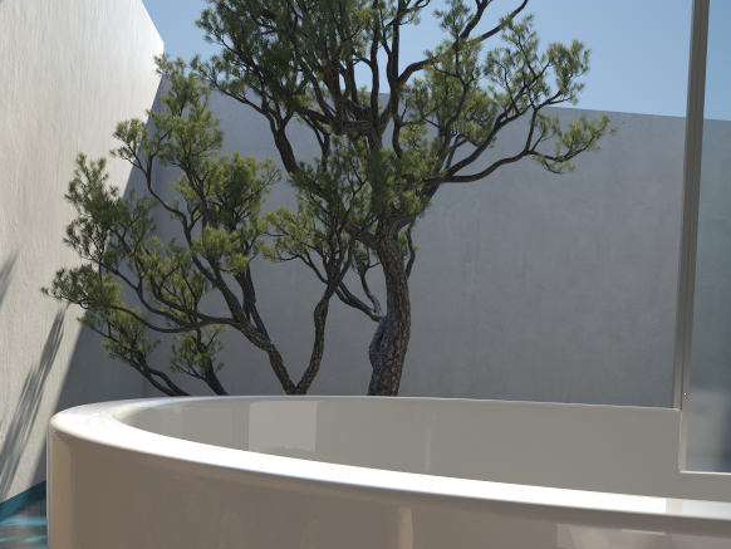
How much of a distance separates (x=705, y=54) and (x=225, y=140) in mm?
6182

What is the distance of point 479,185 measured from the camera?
8894 mm

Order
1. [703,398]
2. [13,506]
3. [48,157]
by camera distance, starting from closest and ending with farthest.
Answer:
[703,398] < [13,506] < [48,157]

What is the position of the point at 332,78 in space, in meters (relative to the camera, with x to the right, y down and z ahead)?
(-0.16, -0.95, 5.49)

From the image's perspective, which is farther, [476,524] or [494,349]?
[494,349]

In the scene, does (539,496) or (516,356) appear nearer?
(539,496)

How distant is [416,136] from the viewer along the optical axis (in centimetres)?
634

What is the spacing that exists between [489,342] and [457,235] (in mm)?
889

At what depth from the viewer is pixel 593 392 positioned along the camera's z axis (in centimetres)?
884

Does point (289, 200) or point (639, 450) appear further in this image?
point (289, 200)

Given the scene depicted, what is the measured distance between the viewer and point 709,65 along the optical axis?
301 cm

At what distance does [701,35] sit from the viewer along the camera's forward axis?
9.83 feet

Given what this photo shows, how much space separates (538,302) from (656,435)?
7677 millimetres

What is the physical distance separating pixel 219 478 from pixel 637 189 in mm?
8776

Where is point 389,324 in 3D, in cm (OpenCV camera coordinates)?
(13, 27, 588)

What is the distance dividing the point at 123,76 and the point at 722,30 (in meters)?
4.93

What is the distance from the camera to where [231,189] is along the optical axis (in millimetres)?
6352

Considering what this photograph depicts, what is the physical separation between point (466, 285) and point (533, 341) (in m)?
0.70

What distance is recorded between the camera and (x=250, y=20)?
483 cm

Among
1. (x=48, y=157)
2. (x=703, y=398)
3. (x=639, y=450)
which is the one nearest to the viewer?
(x=639, y=450)

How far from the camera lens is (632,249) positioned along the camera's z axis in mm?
8918

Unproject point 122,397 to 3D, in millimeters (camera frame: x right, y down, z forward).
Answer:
(-1668, 852, 7754)

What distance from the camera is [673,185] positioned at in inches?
353
